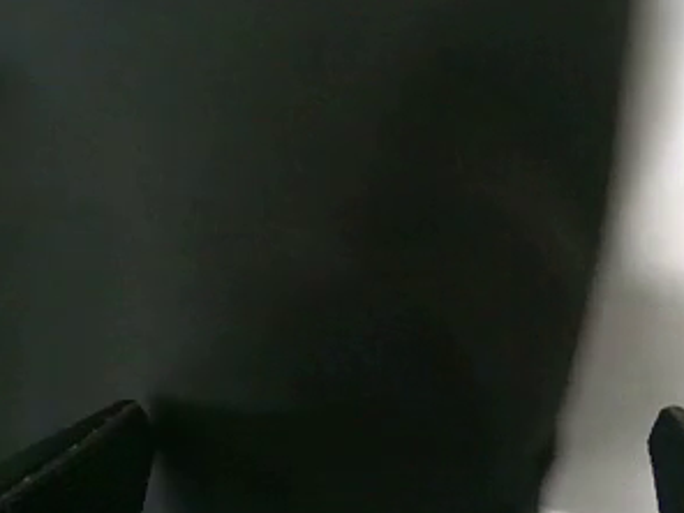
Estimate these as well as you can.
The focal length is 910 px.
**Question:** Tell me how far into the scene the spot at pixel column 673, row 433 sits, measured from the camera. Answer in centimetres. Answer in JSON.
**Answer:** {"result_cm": 13.2}

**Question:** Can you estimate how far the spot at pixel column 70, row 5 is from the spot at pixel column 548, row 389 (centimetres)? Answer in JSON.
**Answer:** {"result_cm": 14.0}

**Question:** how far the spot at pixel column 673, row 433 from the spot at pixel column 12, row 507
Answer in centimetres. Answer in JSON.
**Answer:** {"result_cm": 9.2}

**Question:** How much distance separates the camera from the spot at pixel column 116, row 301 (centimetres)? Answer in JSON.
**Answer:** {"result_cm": 23.0}

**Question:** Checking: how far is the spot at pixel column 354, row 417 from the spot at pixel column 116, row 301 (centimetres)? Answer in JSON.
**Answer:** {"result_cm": 6.9}

